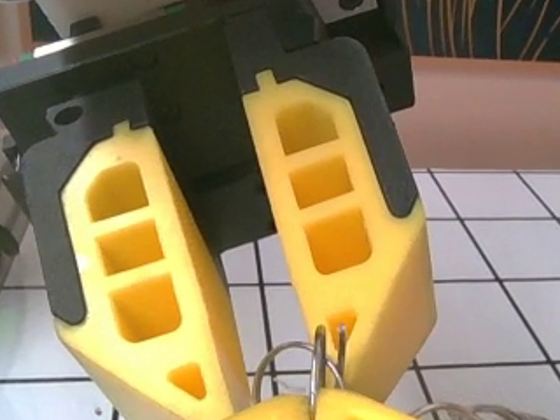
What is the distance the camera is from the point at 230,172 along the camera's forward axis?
17.3 centimetres

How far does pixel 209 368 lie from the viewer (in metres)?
0.114

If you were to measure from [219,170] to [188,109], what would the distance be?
2.1 centimetres

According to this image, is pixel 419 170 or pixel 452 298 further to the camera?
pixel 419 170

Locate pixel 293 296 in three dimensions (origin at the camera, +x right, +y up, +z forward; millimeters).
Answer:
(11, -67, 543)

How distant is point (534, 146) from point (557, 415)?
0.440m

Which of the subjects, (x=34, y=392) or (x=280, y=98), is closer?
(x=280, y=98)

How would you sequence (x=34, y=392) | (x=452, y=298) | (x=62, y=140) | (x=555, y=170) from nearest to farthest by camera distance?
(x=62, y=140)
(x=34, y=392)
(x=452, y=298)
(x=555, y=170)

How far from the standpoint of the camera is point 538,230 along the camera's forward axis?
25.83 inches

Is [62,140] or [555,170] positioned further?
[555,170]

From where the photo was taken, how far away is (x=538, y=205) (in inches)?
27.50

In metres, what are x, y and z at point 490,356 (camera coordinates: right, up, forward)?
(0.152, -0.105, 0.497)

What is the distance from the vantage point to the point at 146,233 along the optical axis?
129 millimetres

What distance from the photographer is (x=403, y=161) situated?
125 mm

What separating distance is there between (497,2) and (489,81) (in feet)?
0.290

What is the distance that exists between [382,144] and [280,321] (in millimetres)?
401

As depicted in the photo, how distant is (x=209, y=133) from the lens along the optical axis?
16.4 centimetres

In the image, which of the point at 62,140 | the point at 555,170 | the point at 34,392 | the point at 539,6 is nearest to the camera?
the point at 62,140

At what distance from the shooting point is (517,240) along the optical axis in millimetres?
638

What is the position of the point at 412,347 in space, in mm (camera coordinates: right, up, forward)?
(24, -25, 125)

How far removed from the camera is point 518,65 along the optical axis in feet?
2.521
